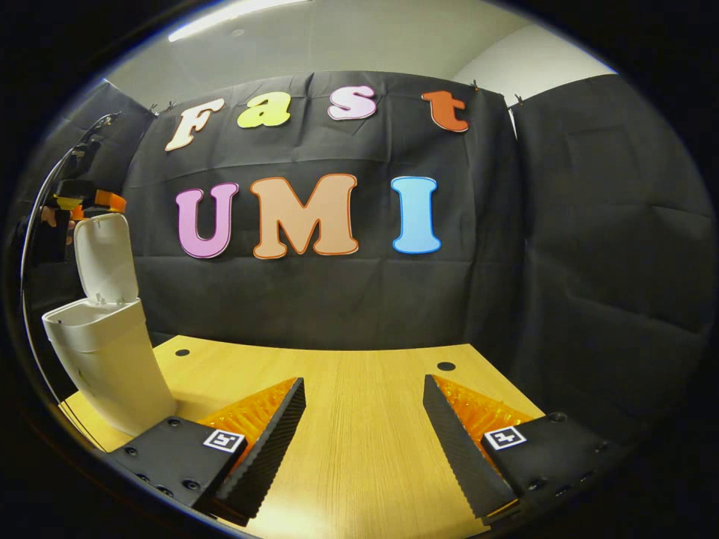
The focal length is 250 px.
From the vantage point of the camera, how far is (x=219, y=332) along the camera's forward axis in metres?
0.782

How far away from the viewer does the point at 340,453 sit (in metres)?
0.294

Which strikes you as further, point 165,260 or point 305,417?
point 165,260

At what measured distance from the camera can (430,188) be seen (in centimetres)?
78.7

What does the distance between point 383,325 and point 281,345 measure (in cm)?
36.5

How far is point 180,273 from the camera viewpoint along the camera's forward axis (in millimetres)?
762

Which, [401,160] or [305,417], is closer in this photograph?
[305,417]

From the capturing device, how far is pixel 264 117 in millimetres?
791

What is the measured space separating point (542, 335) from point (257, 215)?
3.657ft

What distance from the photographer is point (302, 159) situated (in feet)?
2.556

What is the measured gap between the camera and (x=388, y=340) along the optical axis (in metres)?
0.803

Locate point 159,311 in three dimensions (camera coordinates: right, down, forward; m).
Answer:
(-0.808, 0.163, 0.735)

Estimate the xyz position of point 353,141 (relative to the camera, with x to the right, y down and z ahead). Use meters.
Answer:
(-0.021, -0.523, 0.782)

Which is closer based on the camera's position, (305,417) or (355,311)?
(305,417)

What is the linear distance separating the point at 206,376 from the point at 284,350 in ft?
0.911

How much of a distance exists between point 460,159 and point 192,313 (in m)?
1.200

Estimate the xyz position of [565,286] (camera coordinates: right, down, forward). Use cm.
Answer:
(69.7, 4.1, 61.8)

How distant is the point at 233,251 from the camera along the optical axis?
77.7 centimetres

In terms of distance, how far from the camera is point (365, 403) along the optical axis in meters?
0.453

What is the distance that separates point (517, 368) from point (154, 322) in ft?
4.874

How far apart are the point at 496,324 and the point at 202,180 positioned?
1290 millimetres
